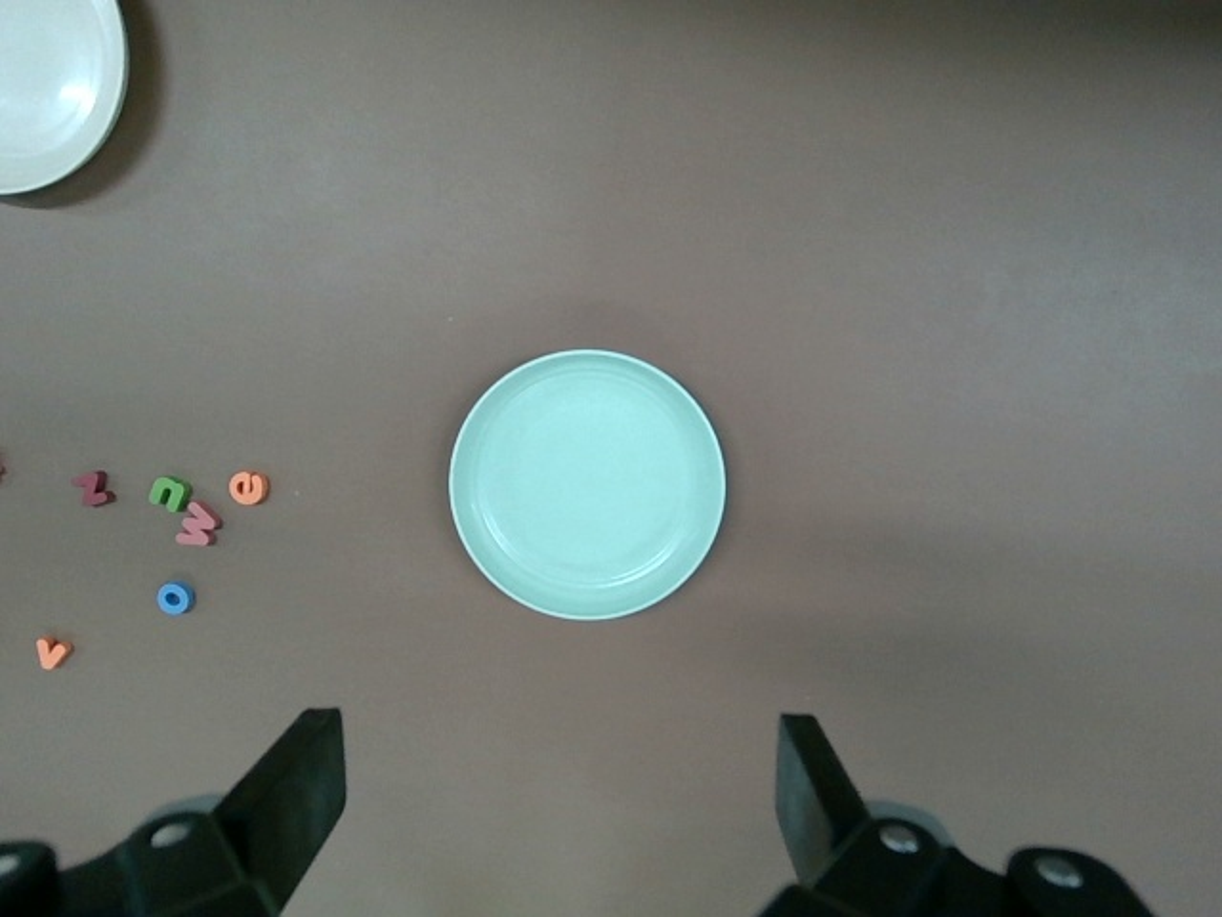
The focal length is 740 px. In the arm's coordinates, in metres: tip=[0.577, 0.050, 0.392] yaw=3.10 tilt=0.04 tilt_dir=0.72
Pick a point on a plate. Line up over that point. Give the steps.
Plate: pixel (587, 469)
Spot straight below the gripper: (611, 466)
Offset right in the image ≈ -0.018 m
Offset up in the image ≈ -0.002 m
Image right, in the arm's axes = (cos(yaw), sin(yaw)) = (cos(3.10), sin(3.10)) = (-0.999, 0.042)
Image up, in the arm's axes = (-sin(yaw), cos(yaw)) = (-0.042, -0.999)
Move = offset right × image right + offset up × image up = -0.018 × (-0.999, 0.042) + (-0.002) × (-0.042, -0.999) = (0.018, 0.001) m
New position = tip + move = (0.577, 0.050) + (0.018, 0.001) = (0.595, 0.051) m
Length of the move = √(0.018² + 0.001²) = 0.018 m
Lined up to begin with (within 0.02 m)? 0.018 < 0.02, so yes
